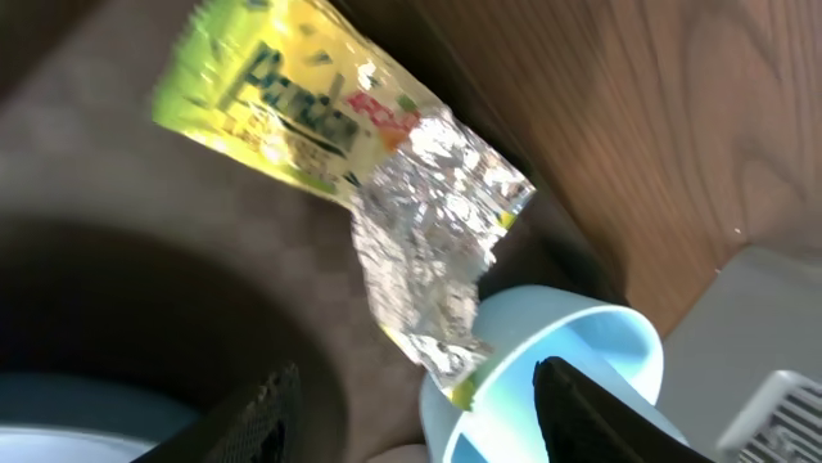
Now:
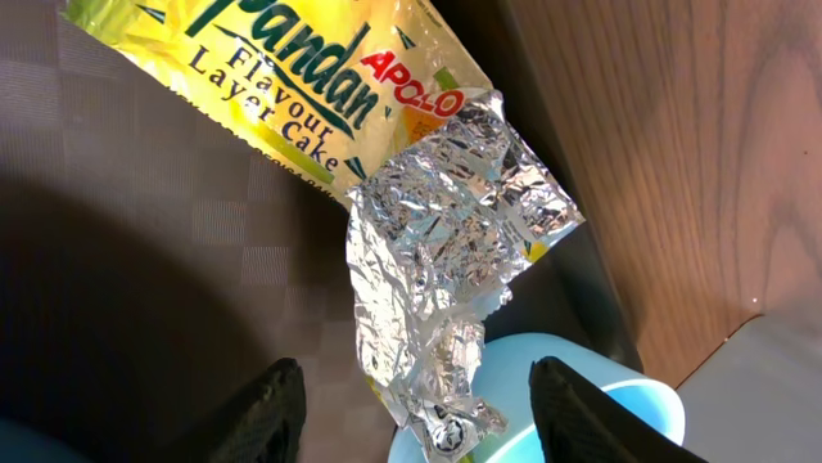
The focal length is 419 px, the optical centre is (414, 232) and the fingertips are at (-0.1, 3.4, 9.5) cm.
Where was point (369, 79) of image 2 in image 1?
[350, 114]
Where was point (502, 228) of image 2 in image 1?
[476, 205]
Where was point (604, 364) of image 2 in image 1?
[577, 303]
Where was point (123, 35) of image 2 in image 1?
[177, 118]
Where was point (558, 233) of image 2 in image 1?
[520, 202]
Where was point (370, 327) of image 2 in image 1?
[379, 293]
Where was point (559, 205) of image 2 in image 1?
[516, 180]
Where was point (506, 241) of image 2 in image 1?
[481, 215]
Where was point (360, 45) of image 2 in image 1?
[339, 92]
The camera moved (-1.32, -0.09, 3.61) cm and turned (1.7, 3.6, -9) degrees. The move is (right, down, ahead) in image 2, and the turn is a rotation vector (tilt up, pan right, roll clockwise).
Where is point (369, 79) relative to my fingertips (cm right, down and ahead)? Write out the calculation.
In image 1: (350, 114)
Lens distortion: small
With the camera's turn undone = (350, 114) rotated by (-1.7, -3.6, 9) degrees = (342, 116)
Disparity in y = 116 − 79 = 37 px
Pixels from centre = 116 − 232 = -116 px
Depth = (focal length × move down − pixels from centre × move ahead) / disparity = (419 × (-0.09) − (-116) × 3.61) / 37 = (-37.71 − (-418.76)) / 37 = 381.05 / 37 = 10.3 cm
Right of the camera = (x − centre x) × depth / focal length = (369 − 414) × 10.3 / 419 = -1.1 cm
Down from the camera = (y − centre y) × depth / focal length = (79 − 232) × 10.3 / 419 = -3.8 cm
Offset = (right, down, depth) − fingertips = (-1.1, -3.8, 10.3) − (-0.1, 3.4, 9.5) = (-1.0, -7.2, 0.8) cm
Would the fingertips close on that exact spot? no
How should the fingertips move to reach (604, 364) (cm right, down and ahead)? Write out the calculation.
In image 1: (577, 303)
Lens distortion: small
With the camera's turn undone = (577, 303) rotated by (-1.7, -3.6, 9) degrees = (535, 336)
Disparity in x = 535 − 604 = -69 px
Pixels from centre = 535 − 414 = 121 px
Depth = (focal length × move right − pixels from centre × move ahead) / disparity = (419 × (-1.32) − 121 × 3.61) / (-69) = (-553.08 − 436.81) / (-69) = -989.89 / (-69) = 14.3 cm
Right of the camera = (x − centre x) × depth / focal length = (604 − 414) × 14.3 / 419 = 6.5 cm
Down from the camera = (y − centre y) × depth / focal length = (364 − 232) × 14.3 / 419 = 4.5 cm
Offset = (right, down, depth) − fingertips = (6.5, 4.5, 14.3) − (-0.1, 3.4, 9.5) = (6.6, 1.1, 4.8) cm
Would the fingertips close on that exact spot? no
